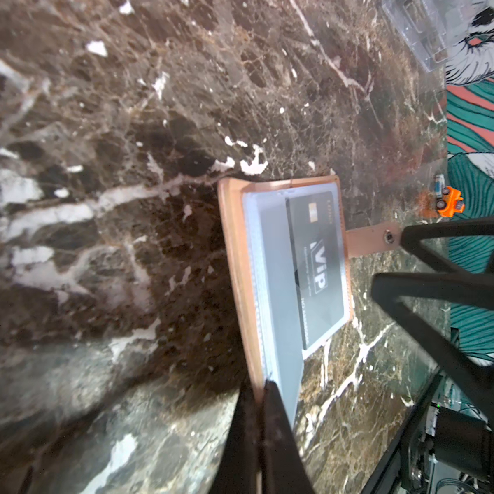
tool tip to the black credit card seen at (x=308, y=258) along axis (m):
0.074
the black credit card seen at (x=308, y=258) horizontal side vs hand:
right
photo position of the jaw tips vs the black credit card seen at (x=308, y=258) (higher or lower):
lower
